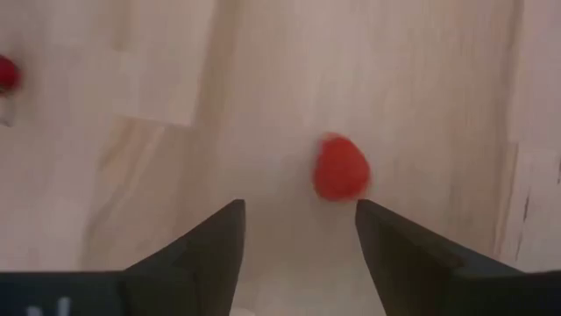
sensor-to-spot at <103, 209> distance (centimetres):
14
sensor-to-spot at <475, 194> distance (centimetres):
12
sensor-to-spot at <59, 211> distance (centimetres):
15
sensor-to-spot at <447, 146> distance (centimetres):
13
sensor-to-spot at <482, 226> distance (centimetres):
12
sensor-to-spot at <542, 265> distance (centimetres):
12
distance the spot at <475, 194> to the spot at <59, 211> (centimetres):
20
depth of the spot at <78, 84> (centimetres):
15
